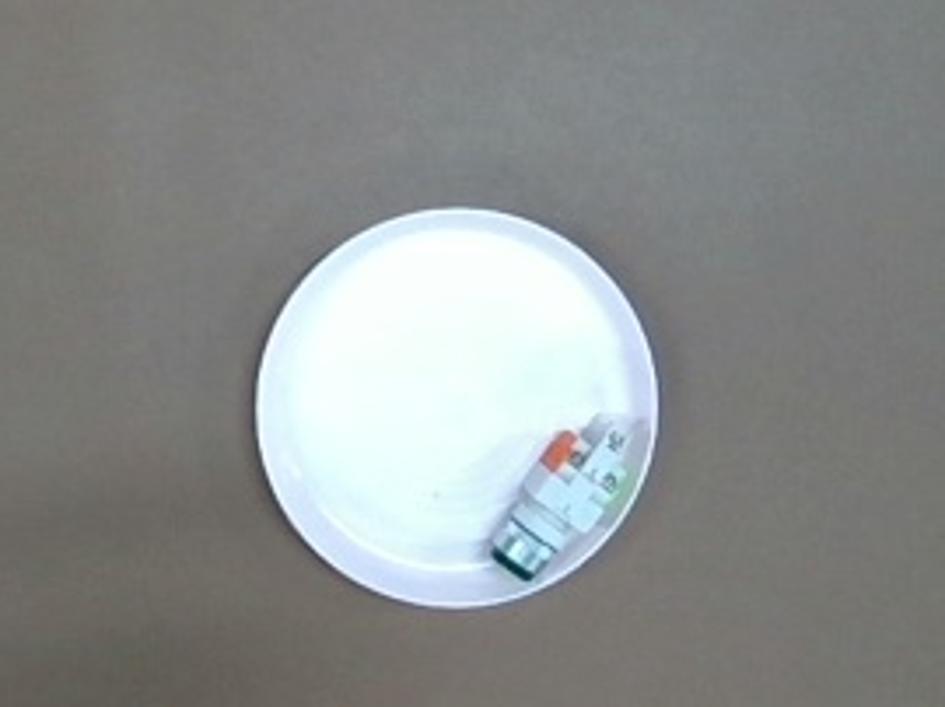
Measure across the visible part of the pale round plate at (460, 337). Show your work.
Actual size ≈ 18.5 cm
Edges: (257, 409), (656, 409)
Size in pixels = 656 - 257 = 399 px
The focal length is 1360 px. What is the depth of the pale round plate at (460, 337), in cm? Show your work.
Depth = focal length · actual size / size in pixels = 1360 · 18.5 / 399 = 63.1 cm
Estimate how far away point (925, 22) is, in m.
0.62
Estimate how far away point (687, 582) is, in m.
0.65
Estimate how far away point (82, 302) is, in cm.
64.0
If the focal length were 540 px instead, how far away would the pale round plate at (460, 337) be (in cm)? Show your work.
Depth = focal length · actual size / size in pixels = 540 · 18.5 / 399 = 25.0 cm
